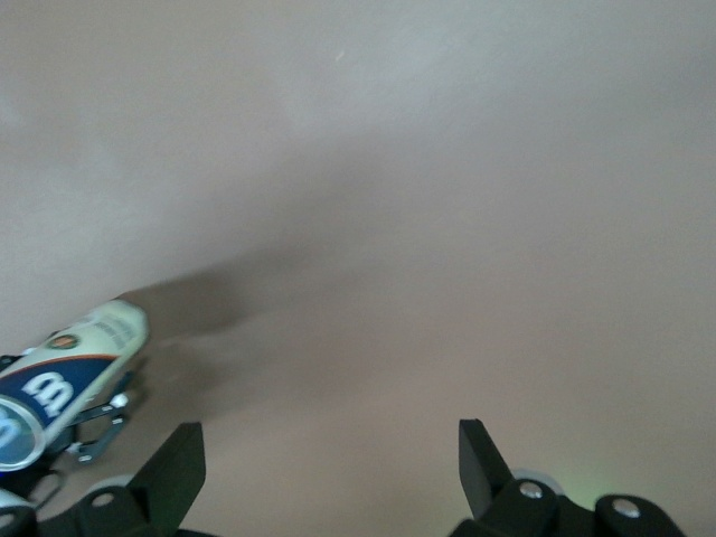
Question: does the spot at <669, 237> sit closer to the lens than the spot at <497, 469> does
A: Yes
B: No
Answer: B

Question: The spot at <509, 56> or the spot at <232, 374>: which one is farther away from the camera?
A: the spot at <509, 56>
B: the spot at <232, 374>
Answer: B

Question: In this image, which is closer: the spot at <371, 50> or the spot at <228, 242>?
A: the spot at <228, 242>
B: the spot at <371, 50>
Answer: B

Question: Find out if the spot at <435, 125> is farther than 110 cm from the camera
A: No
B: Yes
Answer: A

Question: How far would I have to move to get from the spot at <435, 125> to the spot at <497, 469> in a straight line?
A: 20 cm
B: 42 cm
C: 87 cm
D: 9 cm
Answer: B

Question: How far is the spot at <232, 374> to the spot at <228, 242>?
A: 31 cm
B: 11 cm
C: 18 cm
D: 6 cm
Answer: C

